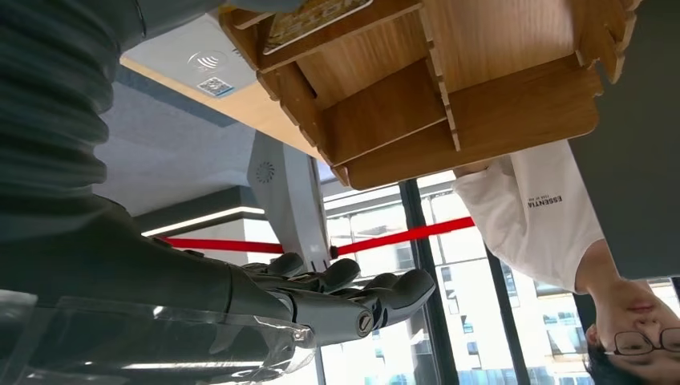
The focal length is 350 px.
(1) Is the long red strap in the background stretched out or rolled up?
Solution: Stretched out
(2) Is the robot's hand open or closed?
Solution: Open, fingers extended
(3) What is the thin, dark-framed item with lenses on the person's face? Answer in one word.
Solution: Glasses
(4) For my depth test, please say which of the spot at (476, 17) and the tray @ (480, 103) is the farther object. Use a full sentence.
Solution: Out of the spot at (476, 17) and the tray @ (480, 103), the one further from the camera is the tray @ (480, 103).
